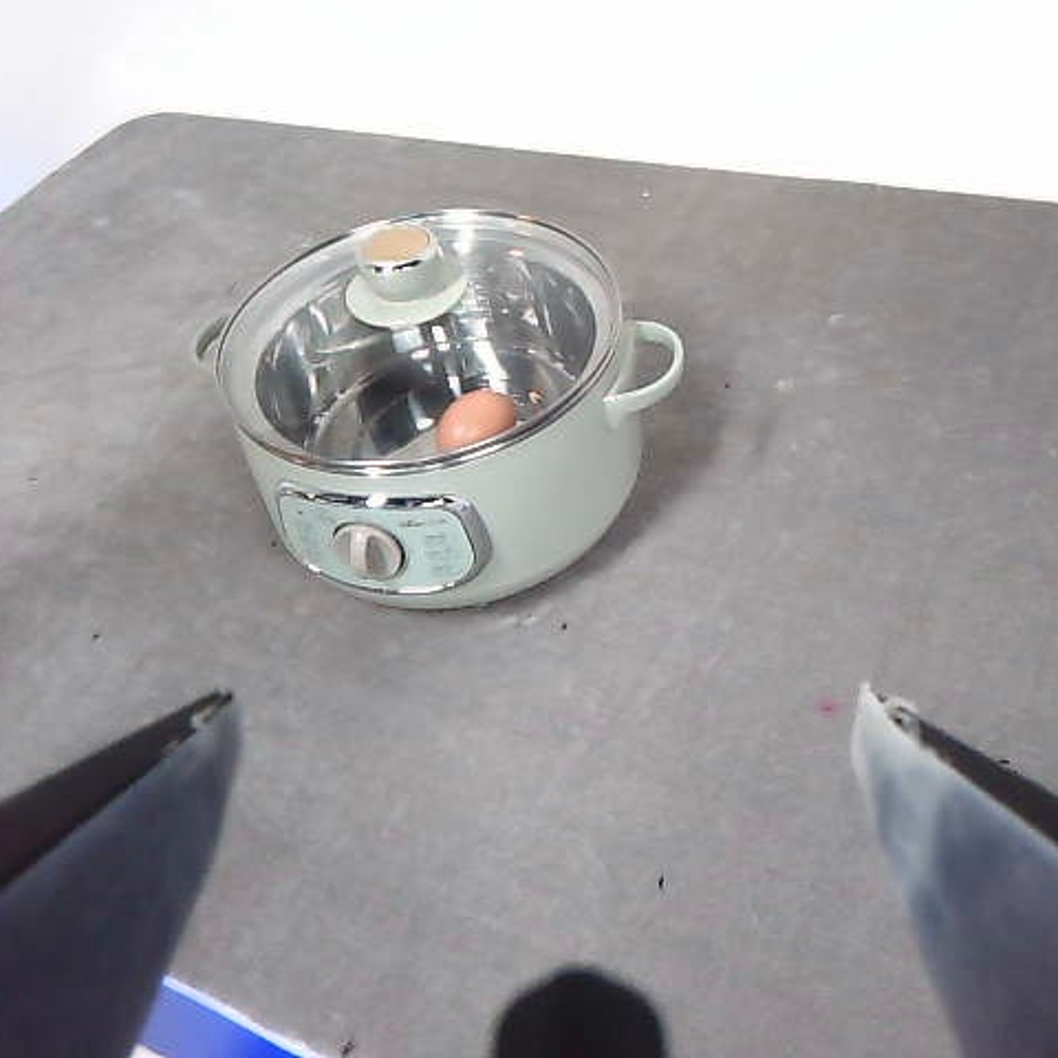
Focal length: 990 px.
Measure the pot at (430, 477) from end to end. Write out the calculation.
Physical size ≈ 23.9 cm
Opposite edges: (258, 489), (644, 320)
Size in the image = √((644 - 258)² + (489 - 320)²) = 421 px
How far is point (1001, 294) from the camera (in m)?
0.733
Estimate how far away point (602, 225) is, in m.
0.859
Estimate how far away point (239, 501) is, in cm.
69.1
